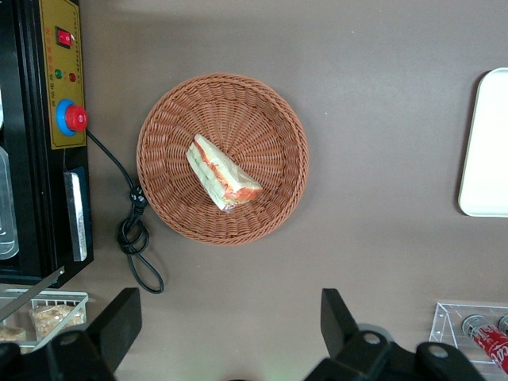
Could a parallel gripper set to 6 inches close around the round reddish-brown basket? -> No
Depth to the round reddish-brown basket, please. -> 20.5 inches
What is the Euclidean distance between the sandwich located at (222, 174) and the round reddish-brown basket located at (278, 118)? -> 5.5 inches
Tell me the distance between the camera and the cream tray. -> 21.9 inches
